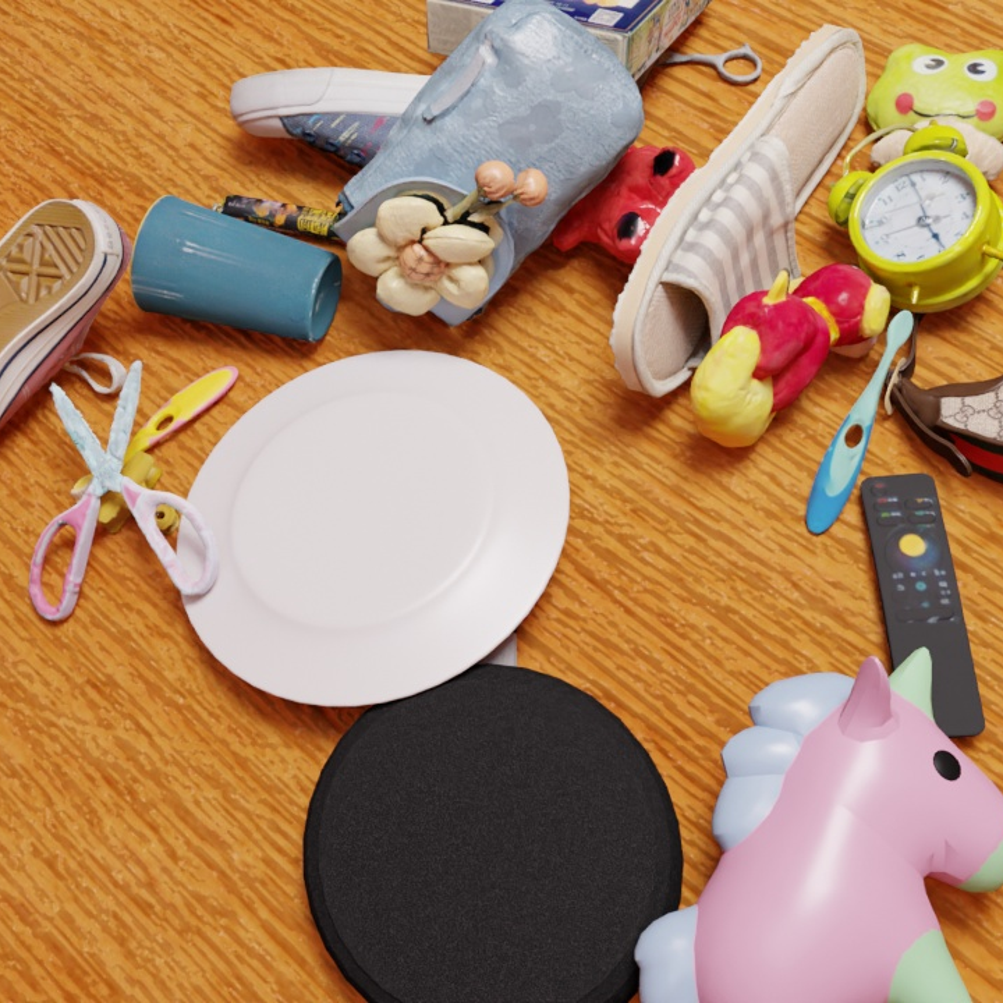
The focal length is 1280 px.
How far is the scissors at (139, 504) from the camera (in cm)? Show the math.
Edges: (59, 385), (59, 622)
True span parallel to the image plane ≈ 14.5 cm
Span in the image = 622 - 385 = 237 px
Depth = focal length · true span / span in the image = 1280 · 14.5 / 237 = 78.3 cm
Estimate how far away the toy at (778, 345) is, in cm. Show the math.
Edges: (695, 420), (867, 274)
True span parallel to the image plane ≈ 12.8 cm
Span in the image = √((867 - 695)² + (420 - 274)²) = 226 px
Depth = focal length · true span / span in the image = 1280 · 12.8 / 226 = 72.5 cm
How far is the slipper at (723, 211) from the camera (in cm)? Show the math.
Edges: (866, 79), (618, 373)
True span parallel to the image plane ≈ 22.7 cm
Span in the image = √((866 - 618)² + (373 - 79)²) = 385 px
Depth = focal length · true span / span in the image = 1280 · 22.7 / 385 = 75.5 cm
